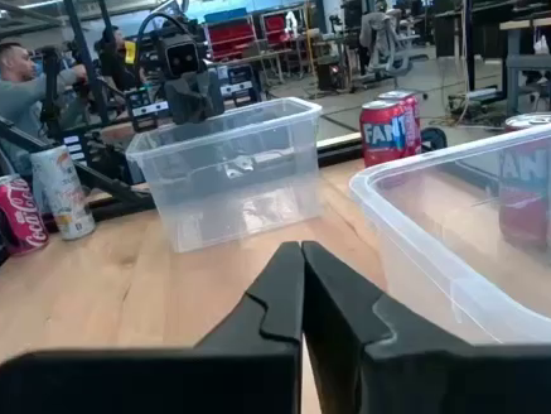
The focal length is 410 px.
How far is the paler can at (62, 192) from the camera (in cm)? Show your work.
True size ~ 5.6 cm
Endpoints: (47, 198), (81, 186)
Size in the image = sqrt((81 - 47)**2 + (198 - 186)**2) = 36 px
Depth = focal length * true size / size in the image = 410 * 5.6 / 36 = 63.8 cm
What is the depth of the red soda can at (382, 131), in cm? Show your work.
True size ~ 6.5 cm
Endpoints: (360, 134), (404, 130)
Size in the image = sqrt((404 - 360)**2 + (134 - 130)**2) = 44 px
Depth = focal length * true size / size in the image = 410 * 6.5 / 44 = 60.6 cm
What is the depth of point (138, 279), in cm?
48.8
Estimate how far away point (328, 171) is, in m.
0.74
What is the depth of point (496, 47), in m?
3.70
